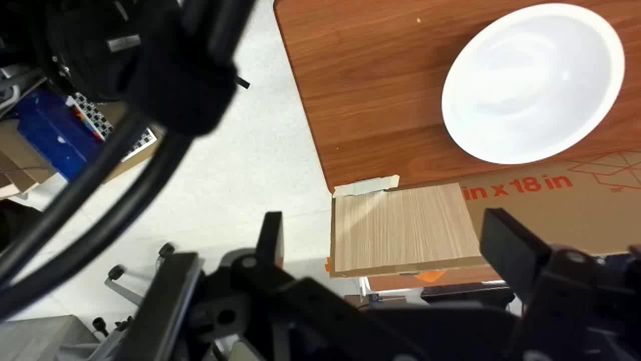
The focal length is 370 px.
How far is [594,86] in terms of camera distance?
0.49 m

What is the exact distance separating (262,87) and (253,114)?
0.446 feet

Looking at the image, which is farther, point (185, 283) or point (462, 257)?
point (462, 257)

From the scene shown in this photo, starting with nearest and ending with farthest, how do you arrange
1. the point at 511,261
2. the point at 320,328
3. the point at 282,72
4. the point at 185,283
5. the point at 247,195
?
1. the point at 320,328
2. the point at 185,283
3. the point at 511,261
4. the point at 282,72
5. the point at 247,195

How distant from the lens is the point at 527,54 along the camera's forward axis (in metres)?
0.50

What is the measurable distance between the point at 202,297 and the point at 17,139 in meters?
0.73

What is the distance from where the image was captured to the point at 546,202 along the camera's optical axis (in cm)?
56.8

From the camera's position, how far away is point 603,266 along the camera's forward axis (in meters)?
0.12

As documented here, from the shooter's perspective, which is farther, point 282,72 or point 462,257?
point 282,72

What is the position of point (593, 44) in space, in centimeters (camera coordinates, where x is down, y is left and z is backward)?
(-16.8, -33.3, -45.1)

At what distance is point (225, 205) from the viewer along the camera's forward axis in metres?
1.93

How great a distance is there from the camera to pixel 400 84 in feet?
1.81

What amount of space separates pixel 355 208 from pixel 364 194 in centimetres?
3.2

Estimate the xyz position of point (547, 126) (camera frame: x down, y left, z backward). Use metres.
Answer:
(-0.080, -0.323, -0.526)

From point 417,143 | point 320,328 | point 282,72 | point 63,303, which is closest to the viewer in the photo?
point 320,328

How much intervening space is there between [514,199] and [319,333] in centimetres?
59.9

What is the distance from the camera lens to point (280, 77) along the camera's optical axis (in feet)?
4.95

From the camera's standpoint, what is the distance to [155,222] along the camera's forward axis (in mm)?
2055

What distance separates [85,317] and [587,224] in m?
3.16

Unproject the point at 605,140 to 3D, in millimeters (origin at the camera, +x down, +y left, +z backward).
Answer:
(-64, -432, -559)

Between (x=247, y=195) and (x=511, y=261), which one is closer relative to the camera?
(x=511, y=261)

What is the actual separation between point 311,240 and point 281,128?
2.286ft

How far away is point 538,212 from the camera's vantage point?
563 mm
